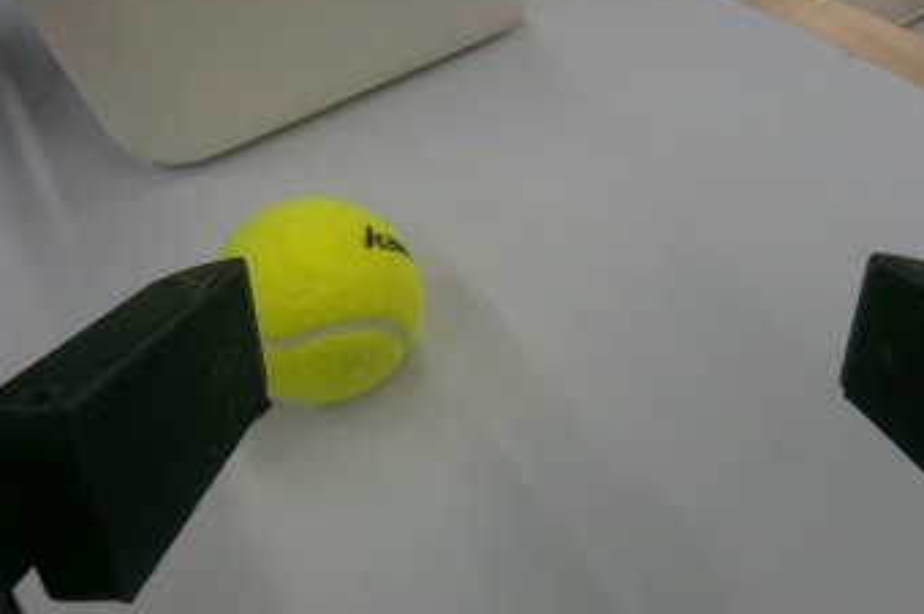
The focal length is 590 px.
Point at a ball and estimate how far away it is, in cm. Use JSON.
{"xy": [330, 294], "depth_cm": 16.5}
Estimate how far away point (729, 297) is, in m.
0.238
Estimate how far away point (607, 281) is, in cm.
24.2
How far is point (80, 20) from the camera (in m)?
0.217
